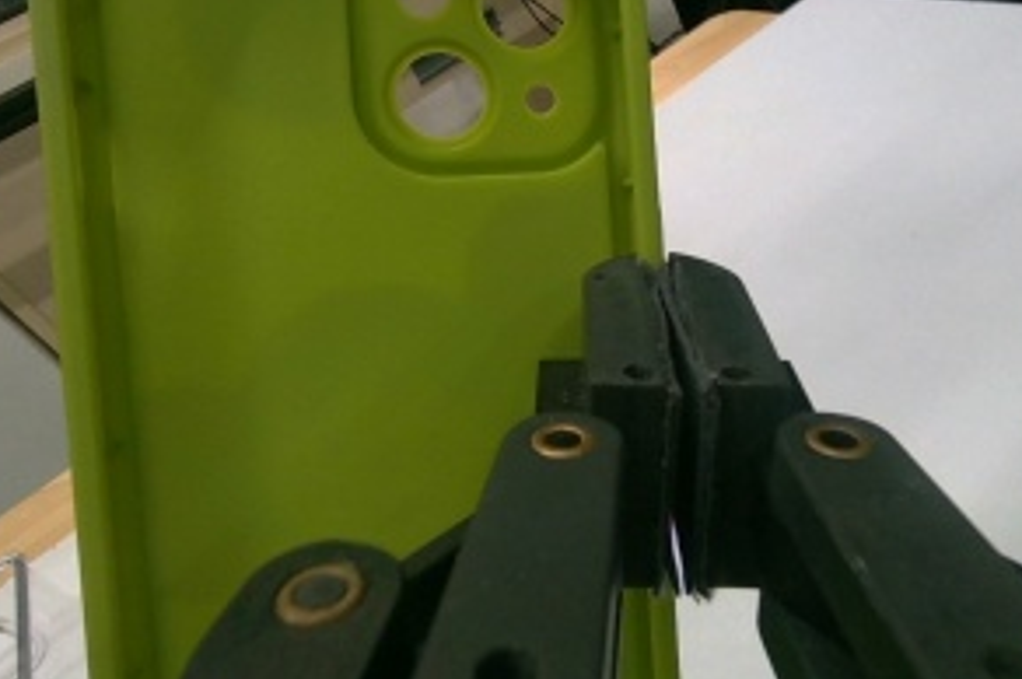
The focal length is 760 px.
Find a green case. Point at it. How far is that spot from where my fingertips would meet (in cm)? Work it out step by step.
Where the fingertips would meet: at (643, 325), depth ≈ 11.4 cm
Green case: at (323, 264), depth ≈ 10.2 cm
Ahead = object depth - fingertip depth = 10.2 - 11.4 = -1.2 cm
Right of the fingertips ≈ -4.4 cm
Down from the fingertips ≈ -0.9 cm
Straight-line distance = √(ahead² + right² + down²) = √((-1.2)² + (-4.4)² + (-0.9)²) = 4.6 cm
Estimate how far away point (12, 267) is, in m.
1.223
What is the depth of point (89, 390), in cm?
9.1
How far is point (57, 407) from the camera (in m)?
1.298
